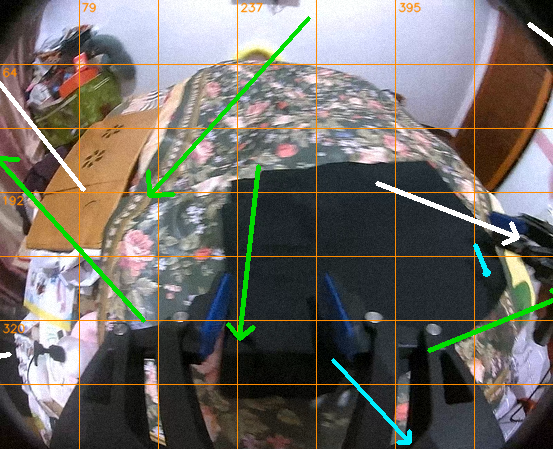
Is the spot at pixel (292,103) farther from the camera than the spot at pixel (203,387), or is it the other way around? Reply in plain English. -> the spot at pixel (292,103)
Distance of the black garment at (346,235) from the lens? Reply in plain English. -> Approximately 17.8 cm.
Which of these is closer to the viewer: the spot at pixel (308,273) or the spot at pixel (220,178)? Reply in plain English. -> The spot at pixel (308,273) is in front.
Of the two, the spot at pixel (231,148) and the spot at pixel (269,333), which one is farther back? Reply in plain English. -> the spot at pixel (231,148)
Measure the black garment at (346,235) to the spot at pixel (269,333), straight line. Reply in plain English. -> About 10.4 cm apart.
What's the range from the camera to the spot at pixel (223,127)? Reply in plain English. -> It's about 44.3 cm away.
